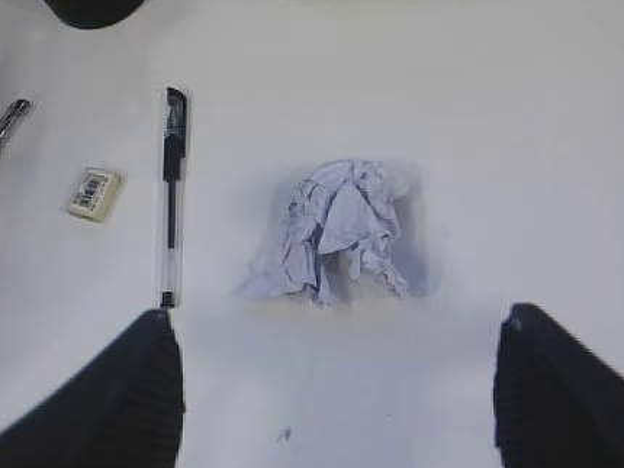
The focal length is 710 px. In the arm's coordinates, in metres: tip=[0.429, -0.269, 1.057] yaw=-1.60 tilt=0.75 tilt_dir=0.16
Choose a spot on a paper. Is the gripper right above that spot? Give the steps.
Paper: pixel (337, 231)
Where the gripper would land: (412, 381)
Gap right in the picture ≈ -0.036 m
Gap up in the picture ≈ 0.078 m
Picture right, in the arm's axes = (cos(yaw), sin(yaw)) = (cos(-1.60), sin(-1.60)) = (-0.029, -1.000)
Picture up, in the arm's axes = (-sin(yaw), cos(yaw)) = (1.000, -0.029)
Move = gap right * picture right + gap up * picture up = -0.036 * (-0.029, -1.000) + 0.078 * (1.000, -0.029) = (0.079, 0.034) m
New position = tip + move = (0.429, -0.269) + (0.079, 0.034) = (0.508, -0.235) m
Length of the move = sqrt(0.079^2 + 0.034^2) = 0.086 m
Lined up (within 0.02 m)? 0.086 >= 0.02, so no
